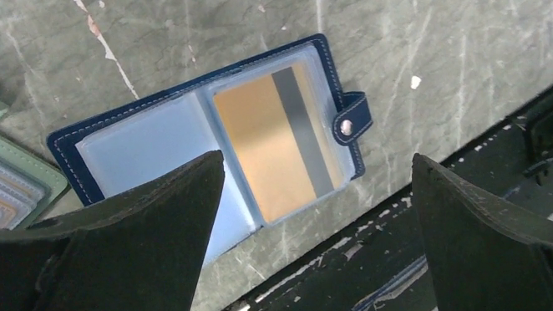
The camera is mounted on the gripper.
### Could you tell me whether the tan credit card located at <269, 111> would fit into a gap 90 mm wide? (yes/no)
Yes.

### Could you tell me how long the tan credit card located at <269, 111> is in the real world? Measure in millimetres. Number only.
85

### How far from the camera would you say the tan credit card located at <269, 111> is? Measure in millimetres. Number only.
210

